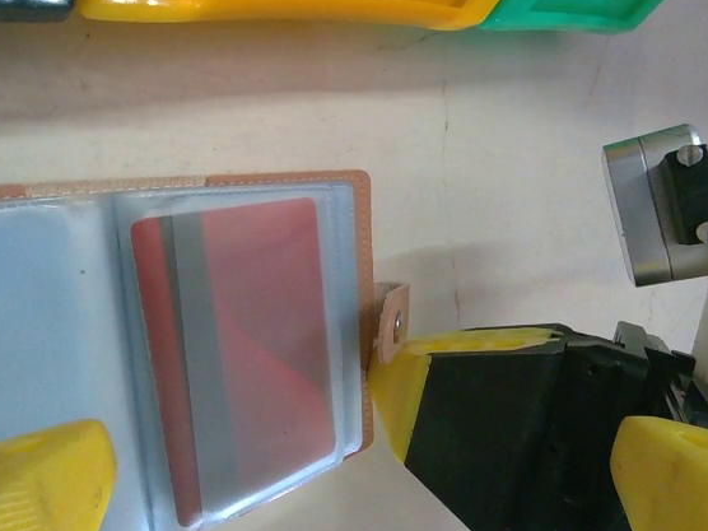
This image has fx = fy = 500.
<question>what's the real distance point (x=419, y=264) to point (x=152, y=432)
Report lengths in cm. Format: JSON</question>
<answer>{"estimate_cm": 11.5}</answer>
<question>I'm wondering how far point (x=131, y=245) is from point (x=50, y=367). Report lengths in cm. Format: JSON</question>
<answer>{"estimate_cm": 3.1}</answer>
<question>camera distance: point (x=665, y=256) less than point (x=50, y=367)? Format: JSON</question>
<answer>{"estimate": false}</answer>
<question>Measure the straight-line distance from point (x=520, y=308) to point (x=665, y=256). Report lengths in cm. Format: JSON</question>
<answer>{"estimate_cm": 12.4}</answer>
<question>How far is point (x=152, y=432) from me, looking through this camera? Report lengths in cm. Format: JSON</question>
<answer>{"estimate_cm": 12.4}</answer>
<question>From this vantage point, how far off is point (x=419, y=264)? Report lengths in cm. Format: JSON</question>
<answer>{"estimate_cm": 20.0}</answer>
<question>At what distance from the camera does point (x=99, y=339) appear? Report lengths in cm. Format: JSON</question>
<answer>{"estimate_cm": 11.2}</answer>
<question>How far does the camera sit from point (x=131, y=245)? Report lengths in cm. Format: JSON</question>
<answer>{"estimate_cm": 11.5}</answer>
